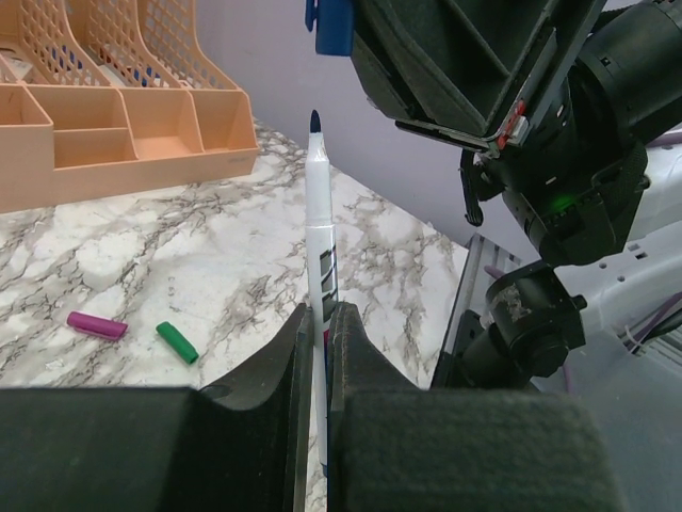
Is it pixel 123,285 or pixel 631,51 that's farther from the camera?
(A) pixel 123,285
(B) pixel 631,51
(A) pixel 123,285
So which is further, pixel 160,293 or pixel 122,456?
(A) pixel 160,293
(B) pixel 122,456
(A) pixel 160,293
Which is the far one, pixel 41,228 or pixel 236,154?
(A) pixel 236,154
(B) pixel 41,228
(A) pixel 236,154
